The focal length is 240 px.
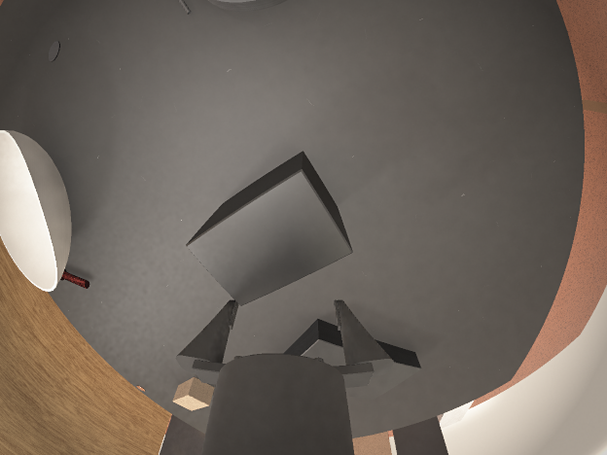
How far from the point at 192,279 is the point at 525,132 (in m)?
0.367

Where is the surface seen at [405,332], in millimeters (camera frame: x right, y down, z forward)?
(123, 128, 252)

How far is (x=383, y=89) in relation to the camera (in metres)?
0.147

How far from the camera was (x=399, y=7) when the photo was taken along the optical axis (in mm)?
115

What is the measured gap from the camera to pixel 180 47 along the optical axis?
130 millimetres

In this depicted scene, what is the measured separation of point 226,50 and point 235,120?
56mm

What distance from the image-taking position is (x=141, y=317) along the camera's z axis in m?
0.252

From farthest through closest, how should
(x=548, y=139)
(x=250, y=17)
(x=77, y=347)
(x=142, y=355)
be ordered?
(x=77, y=347) > (x=142, y=355) > (x=548, y=139) > (x=250, y=17)

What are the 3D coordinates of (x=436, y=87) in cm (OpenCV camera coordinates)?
(10.2, -10.8, 14.2)

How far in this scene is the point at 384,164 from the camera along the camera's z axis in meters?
0.171

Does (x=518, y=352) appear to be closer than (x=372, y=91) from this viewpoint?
No

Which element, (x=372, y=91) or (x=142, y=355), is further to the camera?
(x=142, y=355)

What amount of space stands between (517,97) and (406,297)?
233mm

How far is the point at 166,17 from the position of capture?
4.56 inches

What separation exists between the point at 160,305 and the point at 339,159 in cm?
25.2

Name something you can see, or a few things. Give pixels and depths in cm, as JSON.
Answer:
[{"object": "bolt", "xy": [75, 279], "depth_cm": 21.8}, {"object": "box", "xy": [272, 232], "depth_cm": 11.7}, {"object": "bowl", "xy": [48, 201], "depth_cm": 12.3}]

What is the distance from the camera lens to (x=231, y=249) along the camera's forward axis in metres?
0.122

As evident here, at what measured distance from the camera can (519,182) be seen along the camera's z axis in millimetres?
170
